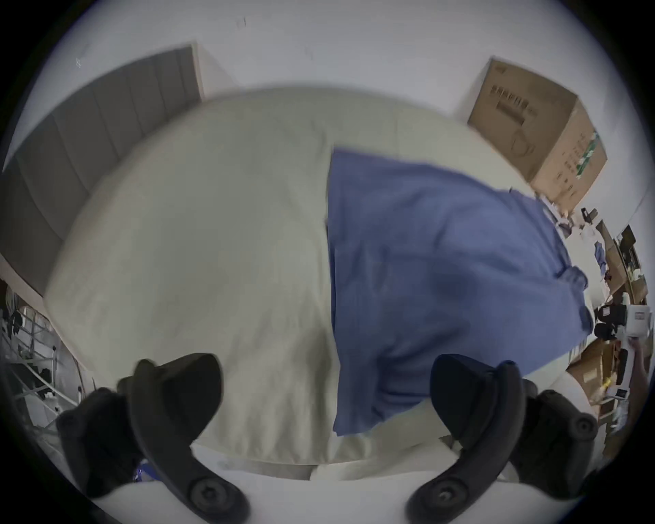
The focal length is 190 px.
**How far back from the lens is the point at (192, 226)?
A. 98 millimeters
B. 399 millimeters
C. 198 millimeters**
C.

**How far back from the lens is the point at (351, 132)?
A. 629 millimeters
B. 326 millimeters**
B.

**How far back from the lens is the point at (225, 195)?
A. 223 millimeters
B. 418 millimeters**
A.

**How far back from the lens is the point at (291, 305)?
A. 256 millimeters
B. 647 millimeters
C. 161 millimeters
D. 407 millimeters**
C.

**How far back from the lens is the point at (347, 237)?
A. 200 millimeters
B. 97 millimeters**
A.

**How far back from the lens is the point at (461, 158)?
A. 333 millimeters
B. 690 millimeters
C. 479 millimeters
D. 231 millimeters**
A.

